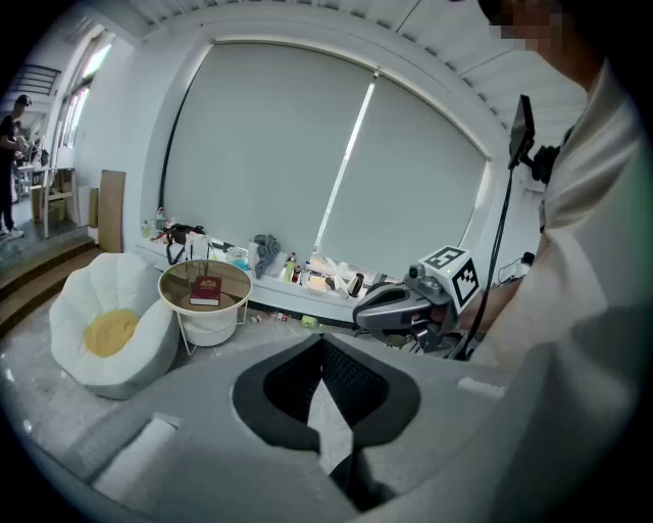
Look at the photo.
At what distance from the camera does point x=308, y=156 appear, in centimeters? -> ~106.6 centimeters.
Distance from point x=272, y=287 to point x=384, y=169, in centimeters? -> ~133.2 centimeters.
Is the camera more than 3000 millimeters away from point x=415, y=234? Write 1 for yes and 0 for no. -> 0
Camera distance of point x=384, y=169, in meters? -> ~1.089 meters.
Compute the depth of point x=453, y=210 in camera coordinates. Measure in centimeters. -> ~119.8 centimeters.
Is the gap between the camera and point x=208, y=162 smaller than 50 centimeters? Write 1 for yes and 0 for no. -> 0
